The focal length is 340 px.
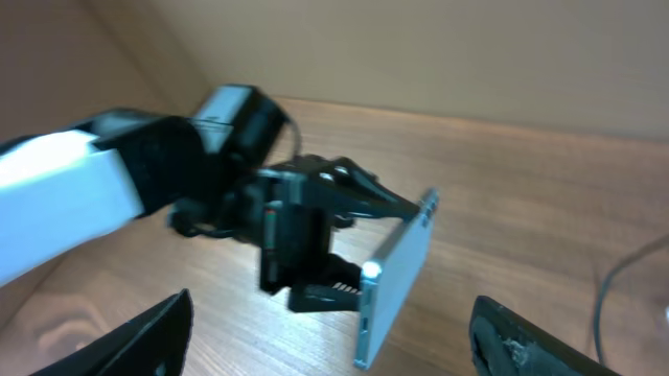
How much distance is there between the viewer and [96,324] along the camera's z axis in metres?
0.58

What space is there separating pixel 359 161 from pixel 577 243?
1.112 feet

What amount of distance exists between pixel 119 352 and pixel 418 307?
41.7 centimetres

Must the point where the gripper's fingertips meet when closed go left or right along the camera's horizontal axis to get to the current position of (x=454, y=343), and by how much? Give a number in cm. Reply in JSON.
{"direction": "right", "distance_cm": 14.5}

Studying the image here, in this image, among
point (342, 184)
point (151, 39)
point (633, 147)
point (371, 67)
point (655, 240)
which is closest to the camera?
point (342, 184)

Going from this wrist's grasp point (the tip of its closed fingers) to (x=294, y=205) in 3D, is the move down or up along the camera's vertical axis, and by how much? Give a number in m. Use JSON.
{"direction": "up", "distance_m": 0.022}

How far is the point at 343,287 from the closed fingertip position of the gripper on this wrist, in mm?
184

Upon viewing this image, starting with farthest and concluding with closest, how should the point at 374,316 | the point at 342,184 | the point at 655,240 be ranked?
the point at 655,240, the point at 342,184, the point at 374,316

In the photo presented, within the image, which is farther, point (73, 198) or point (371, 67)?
point (371, 67)

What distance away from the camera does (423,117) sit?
0.62 metres

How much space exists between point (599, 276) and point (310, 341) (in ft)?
1.17

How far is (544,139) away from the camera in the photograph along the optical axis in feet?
1.69

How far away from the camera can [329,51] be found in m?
0.61

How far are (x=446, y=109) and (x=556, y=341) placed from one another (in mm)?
575

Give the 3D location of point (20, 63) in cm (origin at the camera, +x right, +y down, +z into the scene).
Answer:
(-55.8, -22.2, 60.4)

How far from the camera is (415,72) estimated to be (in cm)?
56.1

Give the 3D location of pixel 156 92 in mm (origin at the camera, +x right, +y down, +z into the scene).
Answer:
(-426, -230, 822)

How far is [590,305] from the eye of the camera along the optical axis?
0.38 meters

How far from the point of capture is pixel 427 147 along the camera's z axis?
0.58 metres

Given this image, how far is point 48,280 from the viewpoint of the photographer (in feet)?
2.22

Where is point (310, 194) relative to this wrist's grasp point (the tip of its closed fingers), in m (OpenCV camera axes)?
(-0.013, -0.030, 0.124)

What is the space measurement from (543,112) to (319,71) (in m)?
0.40

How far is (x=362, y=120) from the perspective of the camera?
666 mm

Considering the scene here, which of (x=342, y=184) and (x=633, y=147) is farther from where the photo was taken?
(x=633, y=147)

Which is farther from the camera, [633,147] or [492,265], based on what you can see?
[633,147]

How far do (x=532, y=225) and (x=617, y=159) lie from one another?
0.15 m

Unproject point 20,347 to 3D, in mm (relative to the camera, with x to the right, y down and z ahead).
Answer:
(-551, 285, 598)
